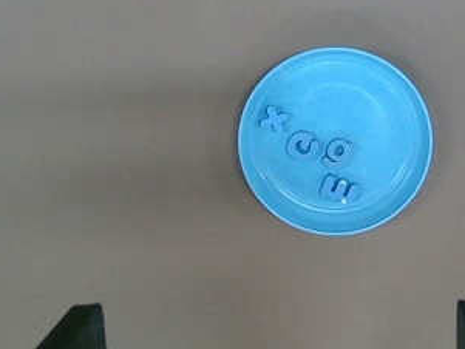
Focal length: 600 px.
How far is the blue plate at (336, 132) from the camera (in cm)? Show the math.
True span ~ 19.8 cm
Opposite edges: (238, 142), (431, 142)
Span in the image = 431 - 238 = 193 px
Depth = focal length * true span / span in the image = 600 * 19.8 / 193 = 61.6 cm
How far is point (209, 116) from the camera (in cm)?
63.2
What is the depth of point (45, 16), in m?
0.617
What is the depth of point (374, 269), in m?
0.658
